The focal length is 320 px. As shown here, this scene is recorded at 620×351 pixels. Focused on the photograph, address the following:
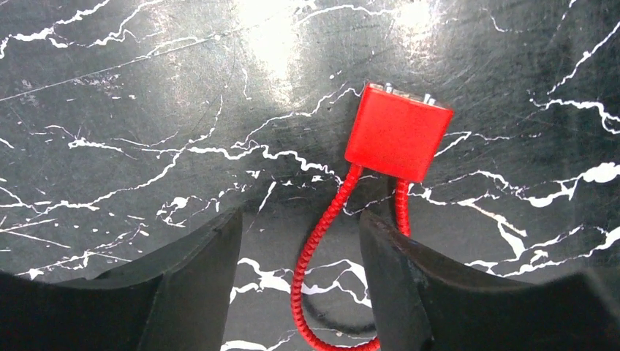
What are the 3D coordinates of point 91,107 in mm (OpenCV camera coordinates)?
(-99, -33, 146)

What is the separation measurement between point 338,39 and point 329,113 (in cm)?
3.0

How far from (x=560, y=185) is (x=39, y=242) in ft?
0.870

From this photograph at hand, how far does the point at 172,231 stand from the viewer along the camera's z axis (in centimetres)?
16.3

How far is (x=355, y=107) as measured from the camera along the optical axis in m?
0.137

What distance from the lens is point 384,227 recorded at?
0.114 metres

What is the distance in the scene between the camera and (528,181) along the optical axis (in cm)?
14.0

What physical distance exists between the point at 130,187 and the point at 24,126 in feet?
0.190

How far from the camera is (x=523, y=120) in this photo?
13.2 cm

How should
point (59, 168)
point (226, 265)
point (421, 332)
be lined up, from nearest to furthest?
1. point (421, 332)
2. point (226, 265)
3. point (59, 168)

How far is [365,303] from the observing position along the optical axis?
6.57 inches

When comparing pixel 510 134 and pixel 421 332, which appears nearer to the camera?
pixel 421 332

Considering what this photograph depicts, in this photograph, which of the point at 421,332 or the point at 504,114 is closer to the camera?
the point at 421,332

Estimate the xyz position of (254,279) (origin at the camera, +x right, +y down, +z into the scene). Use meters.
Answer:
(-0.026, 0.054, 0.168)

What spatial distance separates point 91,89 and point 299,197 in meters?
0.108

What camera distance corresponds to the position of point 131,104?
0.144m

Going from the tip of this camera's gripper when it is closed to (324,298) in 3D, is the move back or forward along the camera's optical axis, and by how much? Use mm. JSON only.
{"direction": "forward", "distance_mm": 19}

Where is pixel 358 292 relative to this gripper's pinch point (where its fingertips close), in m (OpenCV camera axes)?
(0.031, 0.042, 0.016)

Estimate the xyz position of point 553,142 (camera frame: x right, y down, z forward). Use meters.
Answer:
(0.107, -0.015, 0.134)

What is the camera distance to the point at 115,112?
5.76 inches

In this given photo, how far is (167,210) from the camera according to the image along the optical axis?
0.524ft

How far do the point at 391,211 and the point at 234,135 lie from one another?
8.2 cm

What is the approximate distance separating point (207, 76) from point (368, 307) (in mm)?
140

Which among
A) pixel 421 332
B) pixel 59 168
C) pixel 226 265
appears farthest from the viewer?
pixel 59 168

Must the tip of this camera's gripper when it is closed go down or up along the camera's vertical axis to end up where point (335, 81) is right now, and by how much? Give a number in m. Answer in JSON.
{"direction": "up", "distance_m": 0.059}

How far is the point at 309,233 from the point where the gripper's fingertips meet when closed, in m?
0.013
